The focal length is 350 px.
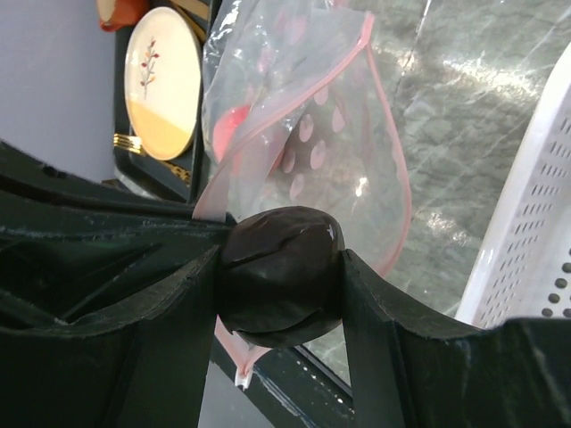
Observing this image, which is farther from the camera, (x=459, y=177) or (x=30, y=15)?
(x=30, y=15)

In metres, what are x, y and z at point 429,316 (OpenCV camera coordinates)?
(0.030, 0.023, 0.077)

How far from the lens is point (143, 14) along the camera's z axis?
0.509m

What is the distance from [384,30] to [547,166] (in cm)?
17.9

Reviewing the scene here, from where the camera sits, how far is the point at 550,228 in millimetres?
231

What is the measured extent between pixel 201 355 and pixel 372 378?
0.058 metres

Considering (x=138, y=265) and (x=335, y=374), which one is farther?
(x=335, y=374)

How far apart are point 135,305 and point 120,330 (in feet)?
0.074

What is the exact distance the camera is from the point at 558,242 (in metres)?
0.233

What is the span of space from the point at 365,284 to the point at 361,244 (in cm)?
23.5

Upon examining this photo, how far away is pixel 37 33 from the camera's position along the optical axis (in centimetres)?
52.5

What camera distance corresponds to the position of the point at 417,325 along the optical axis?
0.070m

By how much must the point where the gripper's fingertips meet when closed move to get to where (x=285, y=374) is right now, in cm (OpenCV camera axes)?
(-0.3, 18.5, 28.8)

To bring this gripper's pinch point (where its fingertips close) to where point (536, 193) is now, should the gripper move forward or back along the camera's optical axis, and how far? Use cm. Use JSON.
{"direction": "forward", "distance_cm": 4.1}

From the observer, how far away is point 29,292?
133 millimetres

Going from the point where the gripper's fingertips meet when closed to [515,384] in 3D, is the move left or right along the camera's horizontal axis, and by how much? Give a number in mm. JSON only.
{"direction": "right", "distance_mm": 29}

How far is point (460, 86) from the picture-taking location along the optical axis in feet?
0.863

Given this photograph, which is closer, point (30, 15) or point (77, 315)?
point (77, 315)

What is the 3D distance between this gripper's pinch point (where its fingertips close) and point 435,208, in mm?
188

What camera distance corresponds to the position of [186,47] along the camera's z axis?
45.7 centimetres

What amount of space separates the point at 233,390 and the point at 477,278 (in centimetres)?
44.0

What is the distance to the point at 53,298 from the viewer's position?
5.55 inches

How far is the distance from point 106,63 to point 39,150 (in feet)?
0.618

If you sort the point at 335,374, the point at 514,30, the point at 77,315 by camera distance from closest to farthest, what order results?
the point at 77,315 → the point at 514,30 → the point at 335,374

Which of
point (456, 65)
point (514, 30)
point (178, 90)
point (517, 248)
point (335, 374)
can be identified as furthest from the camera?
point (178, 90)

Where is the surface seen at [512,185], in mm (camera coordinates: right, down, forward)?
(111, -14, 175)

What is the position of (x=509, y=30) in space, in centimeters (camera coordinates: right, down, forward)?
(14.9, -12.5, 23.8)
